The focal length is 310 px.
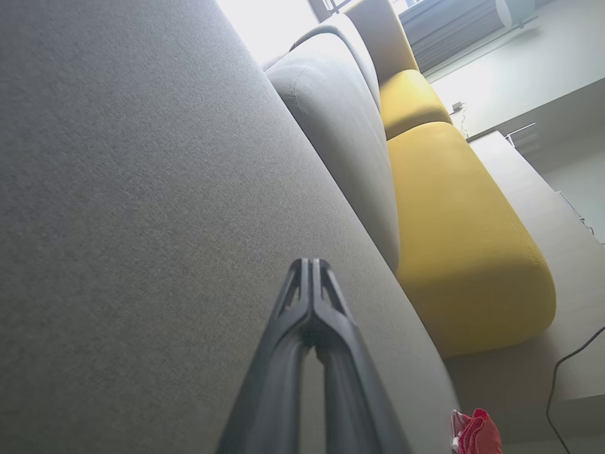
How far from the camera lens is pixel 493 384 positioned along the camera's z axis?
804mm

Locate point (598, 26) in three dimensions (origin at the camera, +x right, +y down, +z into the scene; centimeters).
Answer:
(203.8, -138.8, 200.4)

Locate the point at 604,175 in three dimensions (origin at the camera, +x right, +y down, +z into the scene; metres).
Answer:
(1.493, -0.257, 1.442)

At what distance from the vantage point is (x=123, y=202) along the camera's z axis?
6.31 inches

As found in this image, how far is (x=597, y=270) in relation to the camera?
86.7 cm

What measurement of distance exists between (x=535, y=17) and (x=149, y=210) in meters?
3.965

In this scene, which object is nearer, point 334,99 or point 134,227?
point 134,227

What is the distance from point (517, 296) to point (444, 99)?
2.220 m

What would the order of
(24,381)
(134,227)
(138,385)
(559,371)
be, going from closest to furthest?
(24,381)
(138,385)
(134,227)
(559,371)

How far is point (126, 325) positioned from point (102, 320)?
11mm

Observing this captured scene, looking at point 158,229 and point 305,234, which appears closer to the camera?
point 158,229

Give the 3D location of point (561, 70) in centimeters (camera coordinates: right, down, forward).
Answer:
(160.5, -97.3, 184.6)

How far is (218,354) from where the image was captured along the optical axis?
17.5 centimetres

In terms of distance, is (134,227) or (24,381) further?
(134,227)

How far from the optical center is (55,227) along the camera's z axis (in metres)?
0.131

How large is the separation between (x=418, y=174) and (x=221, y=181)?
3.809 feet

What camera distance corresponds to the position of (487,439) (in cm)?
47.6

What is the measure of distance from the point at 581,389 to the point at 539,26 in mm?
3160

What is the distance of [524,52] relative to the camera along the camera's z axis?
236.3cm

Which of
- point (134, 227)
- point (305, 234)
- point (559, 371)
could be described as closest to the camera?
point (134, 227)

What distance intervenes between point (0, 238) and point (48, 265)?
1.8 centimetres

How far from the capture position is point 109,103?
17.5 centimetres

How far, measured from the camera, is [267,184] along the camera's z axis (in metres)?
0.280
